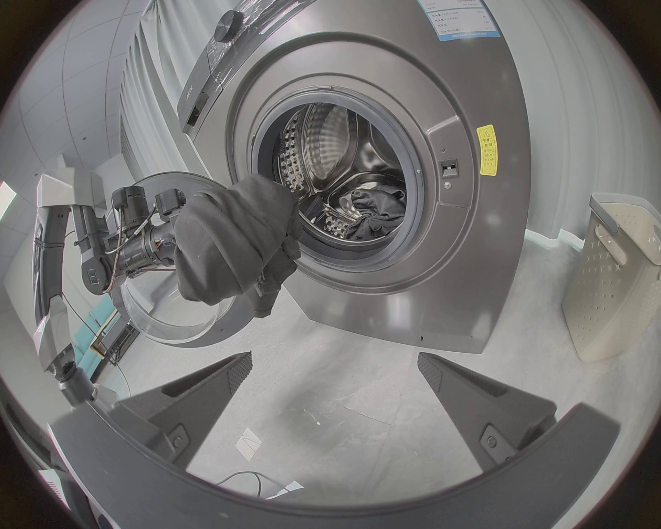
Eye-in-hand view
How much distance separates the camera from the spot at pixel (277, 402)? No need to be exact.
19 inches.
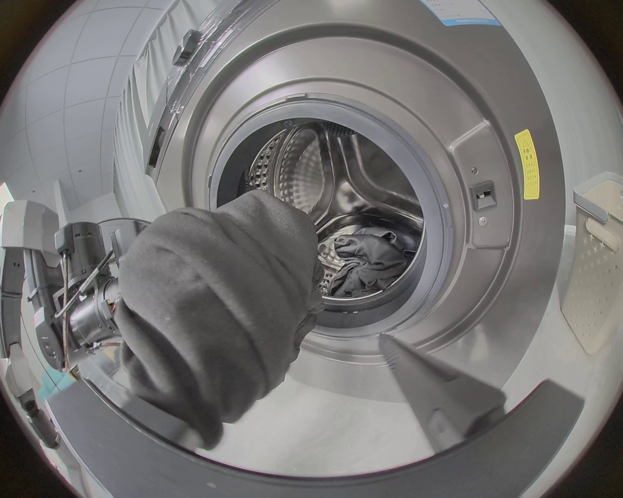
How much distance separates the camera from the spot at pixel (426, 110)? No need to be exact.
4 inches.
